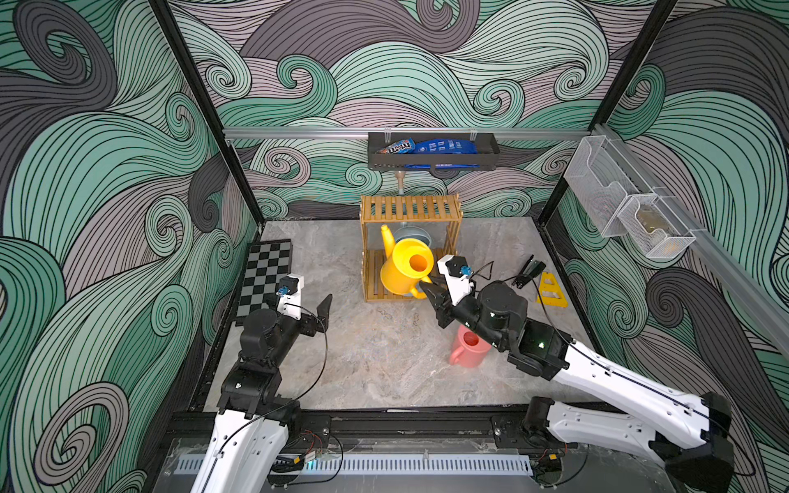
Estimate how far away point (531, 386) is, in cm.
82.1
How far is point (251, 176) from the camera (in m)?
1.12
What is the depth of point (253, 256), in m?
1.07
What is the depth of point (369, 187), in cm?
116.9
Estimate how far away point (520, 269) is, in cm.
106.9
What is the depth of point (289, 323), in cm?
61.8
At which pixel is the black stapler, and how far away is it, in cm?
(534, 268), 105.0 cm
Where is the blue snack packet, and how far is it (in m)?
(468, 146), 0.942 m
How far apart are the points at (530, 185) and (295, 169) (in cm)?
90.3
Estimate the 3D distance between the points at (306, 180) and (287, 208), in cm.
18.1
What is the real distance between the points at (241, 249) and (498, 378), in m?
0.99
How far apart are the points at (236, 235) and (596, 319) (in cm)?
127.4
